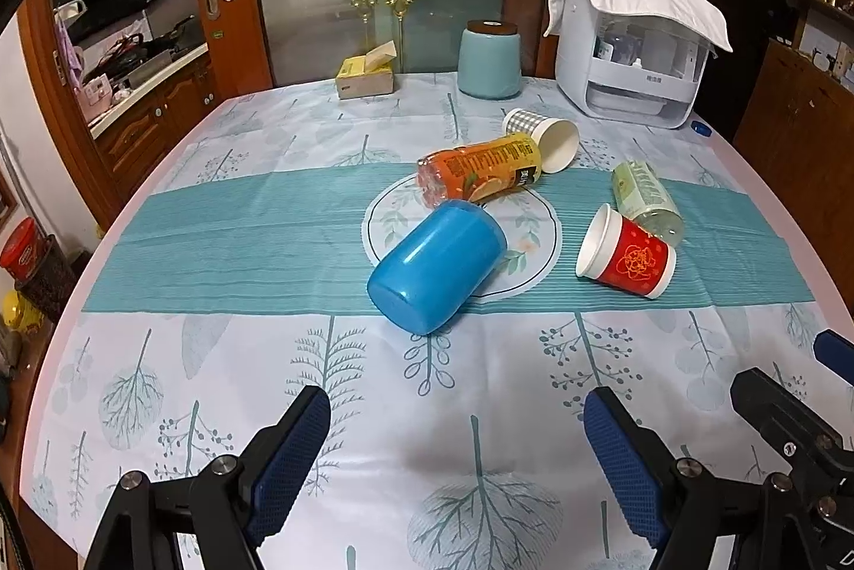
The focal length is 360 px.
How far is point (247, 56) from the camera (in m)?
0.579
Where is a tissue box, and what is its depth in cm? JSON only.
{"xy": [364, 76], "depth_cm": 53.7}
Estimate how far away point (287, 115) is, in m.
0.536
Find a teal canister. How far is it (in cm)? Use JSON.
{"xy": [489, 57], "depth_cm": 50.0}
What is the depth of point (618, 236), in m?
0.270
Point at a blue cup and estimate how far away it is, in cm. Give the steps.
Position in the image: (420, 284)
Endpoints: (405, 237), (470, 295)
Size in pixels = sqrt((470 - 405)^2 + (295 - 237)^2) = 87 px
Actual size ≈ 6.5 cm
Distance = focal length * actual size / size in pixels = 360 * 6.5 / 87 = 26.9 cm
